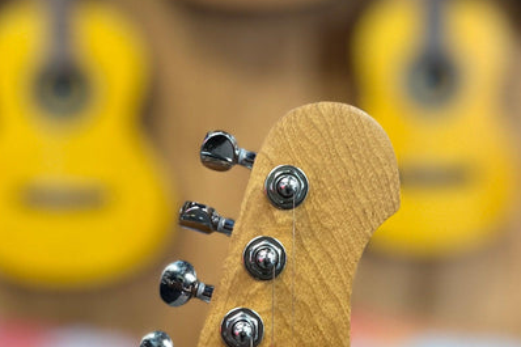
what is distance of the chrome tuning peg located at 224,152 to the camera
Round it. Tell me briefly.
About 47 cm from the camera.
